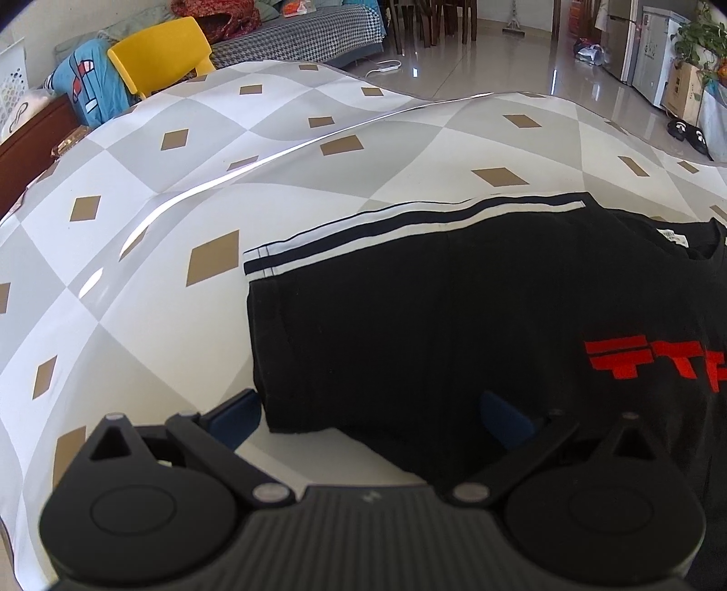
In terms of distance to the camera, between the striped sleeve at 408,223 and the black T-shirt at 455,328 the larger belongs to the striped sleeve.
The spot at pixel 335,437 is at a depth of 15 centimeters.
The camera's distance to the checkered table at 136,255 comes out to 28 centimeters.
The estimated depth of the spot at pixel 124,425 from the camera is 7 centimeters.
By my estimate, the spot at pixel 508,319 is 16 centimeters from the camera.
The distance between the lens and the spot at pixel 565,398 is 13 centimeters.
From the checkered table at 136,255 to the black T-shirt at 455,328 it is 31 centimeters.
